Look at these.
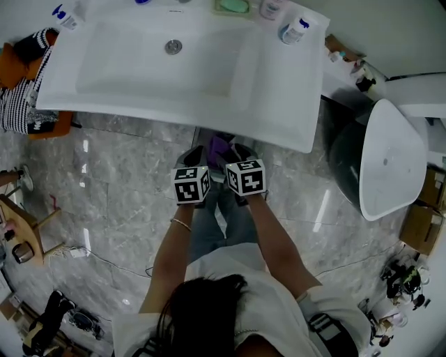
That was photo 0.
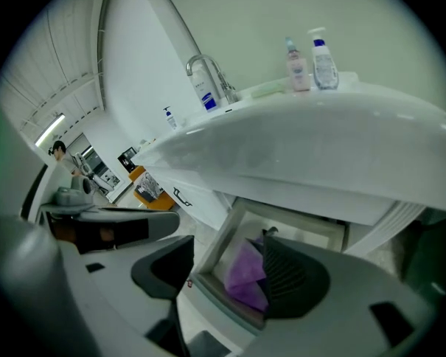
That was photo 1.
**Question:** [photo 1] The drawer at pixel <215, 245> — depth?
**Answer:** 9.4 inches

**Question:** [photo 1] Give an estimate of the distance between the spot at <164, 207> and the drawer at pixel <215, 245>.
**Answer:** 41.3 inches

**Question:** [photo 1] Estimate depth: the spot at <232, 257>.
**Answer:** 10.0 inches

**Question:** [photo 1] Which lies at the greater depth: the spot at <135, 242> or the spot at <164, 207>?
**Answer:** The spot at <164, 207>

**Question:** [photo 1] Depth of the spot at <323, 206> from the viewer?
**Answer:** 4.0 inches

